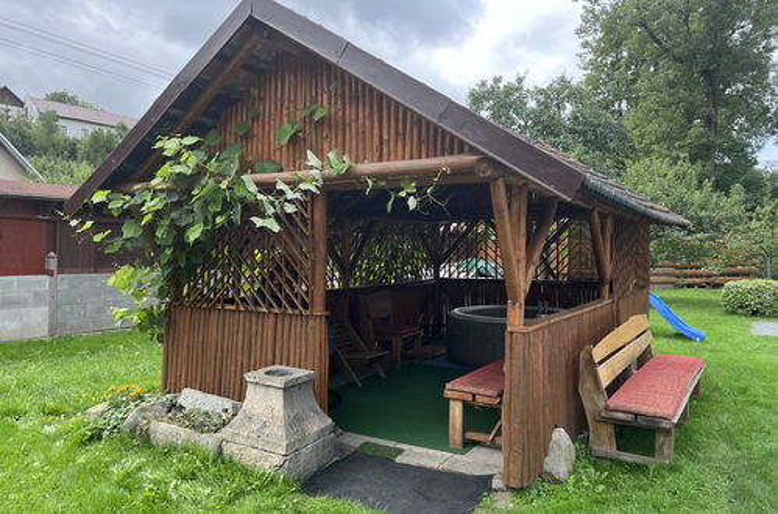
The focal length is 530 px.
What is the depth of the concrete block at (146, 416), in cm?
436.7
